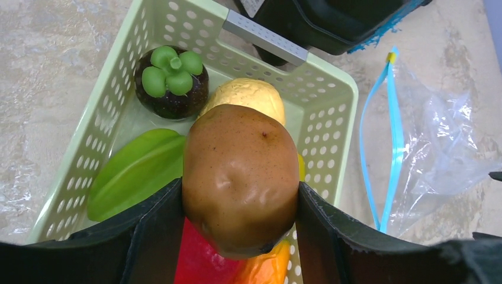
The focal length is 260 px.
Query: Would the dark mangosteen be too wide to fit between fingers spread 3 cm apart? Reply YES or NO.
Result: YES.
Query: Does the green starfruit need to move down or up in the image so that it reaches the yellow lemon?
Result: up
Query: If the pale green basket @ (x=332, y=80) is your reference, is the green starfruit up or down in this image?
Result: down
Query: Considering the location of the dark mangosteen @ (x=171, y=83), what displacement along the camera's left/right, up/down and forward/back would the green starfruit @ (x=133, y=174) need to reach it? Give it in cm.
Result: right: 2.8, up: 7.2, forward: 0.5
